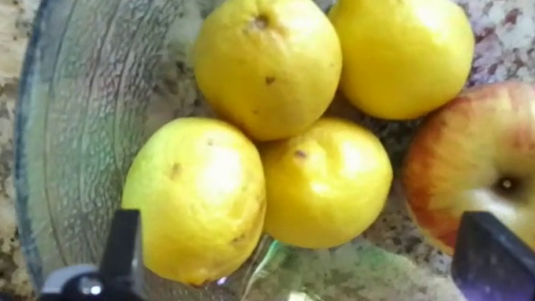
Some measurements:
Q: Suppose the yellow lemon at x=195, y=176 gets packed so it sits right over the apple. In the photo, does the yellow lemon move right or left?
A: right
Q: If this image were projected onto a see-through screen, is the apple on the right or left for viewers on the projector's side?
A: right
